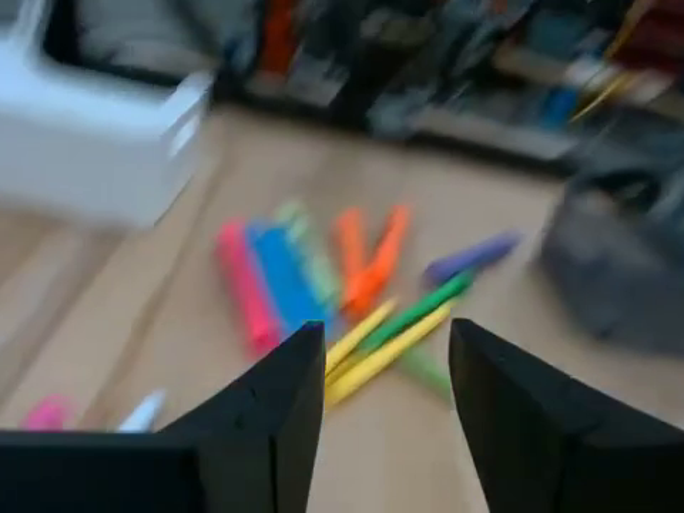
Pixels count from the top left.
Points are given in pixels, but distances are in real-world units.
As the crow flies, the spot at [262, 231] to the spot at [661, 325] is 12.0 in.
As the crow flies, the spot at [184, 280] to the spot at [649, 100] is 97.9 in.
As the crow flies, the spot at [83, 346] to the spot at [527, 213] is 18.2 in.
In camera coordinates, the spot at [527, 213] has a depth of 20.9 in.
